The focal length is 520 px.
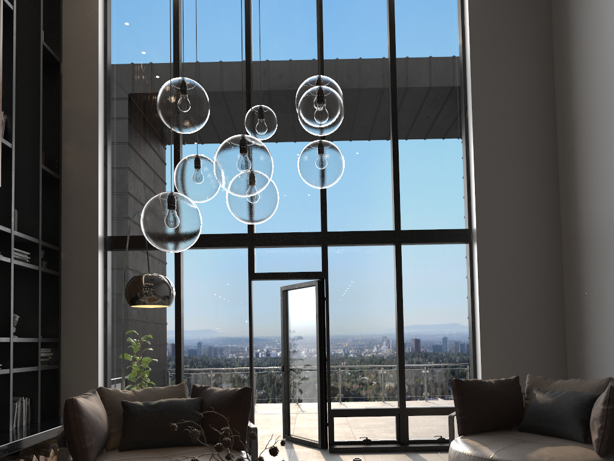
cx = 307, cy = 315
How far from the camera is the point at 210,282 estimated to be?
20.3 ft

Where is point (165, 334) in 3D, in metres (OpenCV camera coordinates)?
(-1.66, 0.22, 6.17)

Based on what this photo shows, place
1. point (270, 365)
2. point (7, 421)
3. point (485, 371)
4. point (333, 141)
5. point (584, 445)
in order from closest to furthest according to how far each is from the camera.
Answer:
point (584, 445)
point (7, 421)
point (485, 371)
point (333, 141)
point (270, 365)

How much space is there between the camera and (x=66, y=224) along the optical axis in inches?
235

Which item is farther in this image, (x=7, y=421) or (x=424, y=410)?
(x=424, y=410)

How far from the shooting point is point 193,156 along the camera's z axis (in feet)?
8.55

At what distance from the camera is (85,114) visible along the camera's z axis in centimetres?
603

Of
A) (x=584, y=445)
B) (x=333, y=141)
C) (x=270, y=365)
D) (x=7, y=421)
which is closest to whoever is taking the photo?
(x=584, y=445)

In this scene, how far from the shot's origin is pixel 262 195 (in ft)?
7.51

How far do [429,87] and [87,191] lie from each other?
13.8 ft

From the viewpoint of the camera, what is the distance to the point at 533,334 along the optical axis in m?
5.87

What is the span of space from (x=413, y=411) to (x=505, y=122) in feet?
11.4

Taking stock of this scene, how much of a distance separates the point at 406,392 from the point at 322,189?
8.37ft

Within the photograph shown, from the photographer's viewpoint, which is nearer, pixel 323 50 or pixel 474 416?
pixel 474 416

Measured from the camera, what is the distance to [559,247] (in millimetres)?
5916

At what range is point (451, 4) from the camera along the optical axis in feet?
20.8

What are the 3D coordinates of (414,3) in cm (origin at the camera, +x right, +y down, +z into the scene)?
(129, -377, 635)

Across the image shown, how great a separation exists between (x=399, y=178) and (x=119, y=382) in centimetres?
404

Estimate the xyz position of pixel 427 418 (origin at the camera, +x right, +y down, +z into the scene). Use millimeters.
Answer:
(1398, 1180, 6074)

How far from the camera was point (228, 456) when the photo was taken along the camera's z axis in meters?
2.44

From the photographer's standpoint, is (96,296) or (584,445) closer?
(584,445)

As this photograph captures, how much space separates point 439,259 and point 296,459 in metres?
2.82

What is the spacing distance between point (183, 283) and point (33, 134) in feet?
7.15
